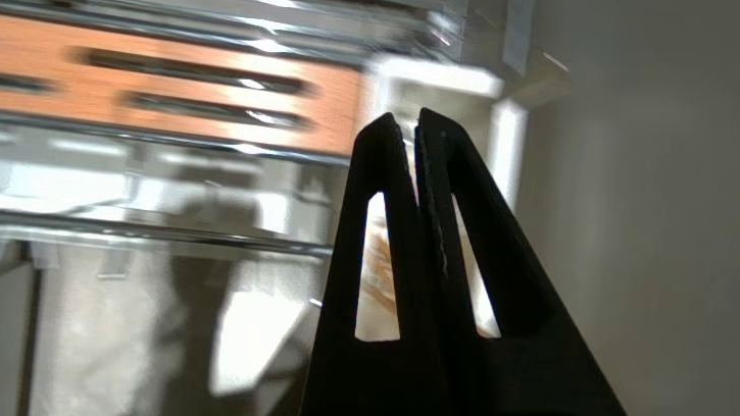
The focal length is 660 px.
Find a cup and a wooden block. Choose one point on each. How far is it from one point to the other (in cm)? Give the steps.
Cup: pixel (440, 83), depth ≈ 34.6 cm
Wooden block: pixel (31, 62), depth ≈ 31.7 cm
Gap in the image plane ≈ 20.1 cm
Depth gap = 34.6 − 31.7 = 2.9 cm
Straight-line distance = √(gap in the image plane² + depth gap²) = √(20.1² + 2.9²) = 20.3 cm
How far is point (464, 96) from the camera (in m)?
0.353
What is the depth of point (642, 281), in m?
0.256
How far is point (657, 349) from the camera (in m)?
0.243
